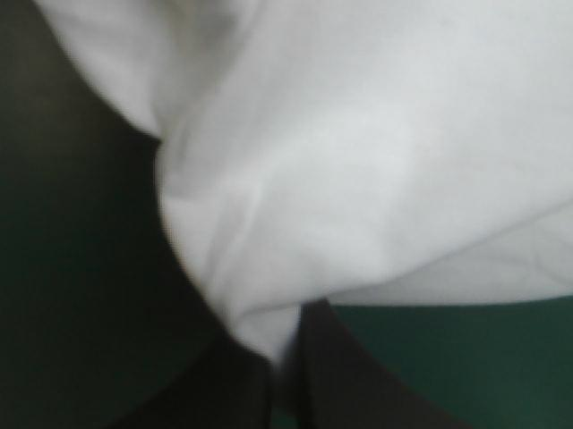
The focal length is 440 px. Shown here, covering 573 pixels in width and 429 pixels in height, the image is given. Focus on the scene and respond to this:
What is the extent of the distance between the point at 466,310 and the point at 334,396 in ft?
0.245

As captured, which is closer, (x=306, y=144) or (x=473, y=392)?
(x=306, y=144)

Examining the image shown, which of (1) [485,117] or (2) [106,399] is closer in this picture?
(1) [485,117]

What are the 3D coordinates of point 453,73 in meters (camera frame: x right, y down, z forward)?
(0.039, -0.027, 0.102)

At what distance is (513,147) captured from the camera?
108 millimetres

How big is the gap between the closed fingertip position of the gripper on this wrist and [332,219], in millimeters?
33

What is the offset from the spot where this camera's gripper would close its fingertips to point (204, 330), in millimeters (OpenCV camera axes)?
(-24, 8, 6)

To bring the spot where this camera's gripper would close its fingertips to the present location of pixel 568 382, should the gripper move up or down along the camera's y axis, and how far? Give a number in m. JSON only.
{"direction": "down", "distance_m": 0.026}

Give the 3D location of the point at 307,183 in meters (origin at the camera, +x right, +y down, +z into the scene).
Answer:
(0.006, -0.002, 0.100)

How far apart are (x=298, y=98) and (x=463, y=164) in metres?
0.044

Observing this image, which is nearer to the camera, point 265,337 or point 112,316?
point 265,337

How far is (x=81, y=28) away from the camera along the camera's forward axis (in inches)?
3.61

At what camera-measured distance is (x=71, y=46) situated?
0.094m

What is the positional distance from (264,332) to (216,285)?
13 mm

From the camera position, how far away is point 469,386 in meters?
0.135

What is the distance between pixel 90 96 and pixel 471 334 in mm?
119

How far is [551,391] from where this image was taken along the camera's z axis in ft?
0.445

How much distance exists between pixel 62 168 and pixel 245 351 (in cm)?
6.4

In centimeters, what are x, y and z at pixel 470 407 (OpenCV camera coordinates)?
(5.8, 6.7, 13.8)

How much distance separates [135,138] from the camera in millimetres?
105

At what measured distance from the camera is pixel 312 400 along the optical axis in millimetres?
66

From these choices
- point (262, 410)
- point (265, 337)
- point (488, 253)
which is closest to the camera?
point (262, 410)

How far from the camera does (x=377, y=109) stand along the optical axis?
101mm

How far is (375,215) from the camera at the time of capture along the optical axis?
0.343 feet

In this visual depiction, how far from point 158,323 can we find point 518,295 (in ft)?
0.331

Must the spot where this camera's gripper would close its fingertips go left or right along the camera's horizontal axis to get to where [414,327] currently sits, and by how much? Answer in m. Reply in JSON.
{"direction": "right", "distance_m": 0.036}

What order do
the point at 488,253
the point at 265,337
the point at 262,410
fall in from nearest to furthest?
the point at 262,410, the point at 265,337, the point at 488,253
